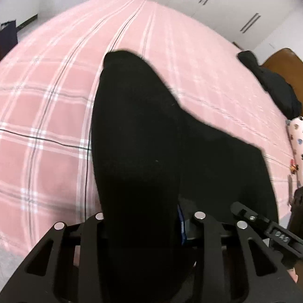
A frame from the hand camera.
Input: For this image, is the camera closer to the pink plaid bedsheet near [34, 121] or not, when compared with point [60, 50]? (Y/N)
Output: Y
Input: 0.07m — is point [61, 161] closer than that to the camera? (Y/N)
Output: N
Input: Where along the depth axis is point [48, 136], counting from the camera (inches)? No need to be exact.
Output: 7in
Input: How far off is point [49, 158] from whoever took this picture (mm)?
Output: 158mm
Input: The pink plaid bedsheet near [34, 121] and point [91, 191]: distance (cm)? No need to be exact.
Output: 14cm
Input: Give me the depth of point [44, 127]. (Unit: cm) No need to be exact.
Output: 17cm
